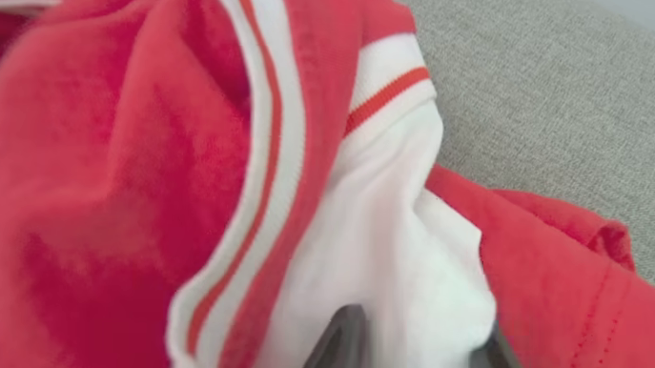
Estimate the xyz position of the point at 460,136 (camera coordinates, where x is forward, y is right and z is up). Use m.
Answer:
(0.173, 0.048, 0.017)

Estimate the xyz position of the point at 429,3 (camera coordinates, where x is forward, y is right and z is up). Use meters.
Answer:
(0.210, 0.044, 0.078)

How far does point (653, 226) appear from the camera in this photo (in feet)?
0.497

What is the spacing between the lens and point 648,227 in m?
0.151

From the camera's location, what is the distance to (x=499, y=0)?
212 millimetres

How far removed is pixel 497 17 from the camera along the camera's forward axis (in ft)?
0.679

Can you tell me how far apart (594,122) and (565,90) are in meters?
0.018

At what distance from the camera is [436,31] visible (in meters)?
0.200

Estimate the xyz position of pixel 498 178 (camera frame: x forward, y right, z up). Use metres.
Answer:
(0.163, 0.060, 0.002)

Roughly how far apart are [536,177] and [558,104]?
38 millimetres

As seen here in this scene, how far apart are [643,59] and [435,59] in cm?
9.4

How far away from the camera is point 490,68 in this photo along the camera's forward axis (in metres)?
0.191

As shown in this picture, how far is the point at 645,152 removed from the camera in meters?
0.168

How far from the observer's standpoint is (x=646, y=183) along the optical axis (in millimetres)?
161

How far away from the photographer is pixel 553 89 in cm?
18.5
